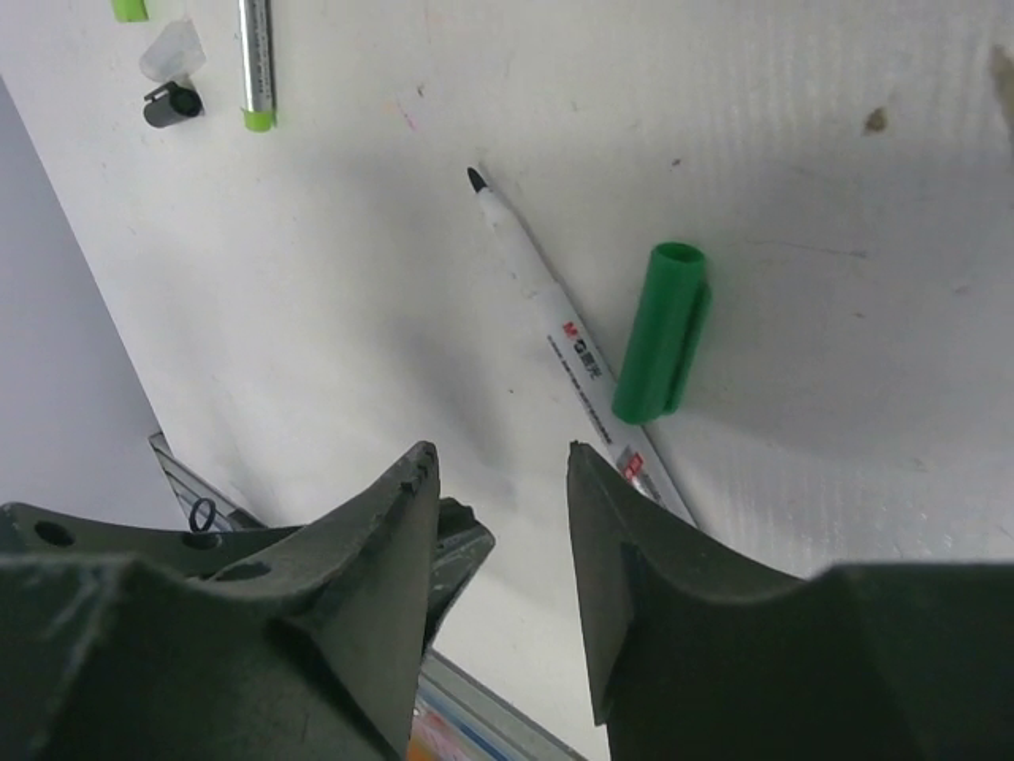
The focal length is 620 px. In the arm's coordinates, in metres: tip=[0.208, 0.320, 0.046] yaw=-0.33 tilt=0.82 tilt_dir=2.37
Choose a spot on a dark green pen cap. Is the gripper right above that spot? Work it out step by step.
Dark green pen cap: at (674, 305)
Going straight down, the gripper lands at: (582, 407)
Gap right in the picture ~ 0.026 m
Gap up in the picture ~ 0.042 m
Picture right, in the arm's axes = (cos(yaw), sin(yaw)) = (cos(-0.33), sin(-0.33)) = (0.946, -0.324)
Picture up, in the arm's axes = (-sin(yaw), cos(yaw)) = (0.324, 0.946)
Move = gap right * picture right + gap up * picture up = 0.026 * (0.946, -0.324) + 0.042 * (0.324, 0.946) = (0.038, 0.031) m
Target = tip + move = (0.208, 0.320) + (0.038, 0.031) = (0.246, 0.351) m
Length of the move = sqrt(0.038**2 + 0.031**2) = 0.049 m
Lined up (within 0.02 m)? 0.049 >= 0.02, so no
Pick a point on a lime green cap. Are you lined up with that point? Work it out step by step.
Lime green cap: at (259, 119)
Going straight down, the gripper lands at: (582, 407)
Gap right in the picture ~ -0.140 m
Gap up in the picture ~ 0.059 m
Picture right, in the arm's axes = (cos(yaw), sin(yaw)) = (cos(-0.33), sin(-0.33)) = (0.946, -0.324)
Picture up, in the arm's axes = (-sin(yaw), cos(yaw)) = (0.324, 0.946)
Move = gap right * picture right + gap up * picture up = -0.140 * (0.946, -0.324) + 0.059 * (0.324, 0.946) = (-0.113, 0.101) m
Target = tip + move = (0.208, 0.320) + (-0.113, 0.101) = (0.095, 0.421) m
Length of the move = sqrt((-0.113)**2 + 0.101**2) = 0.152 m
Lined up (within 0.02 m)? 0.152 >= 0.02, so no
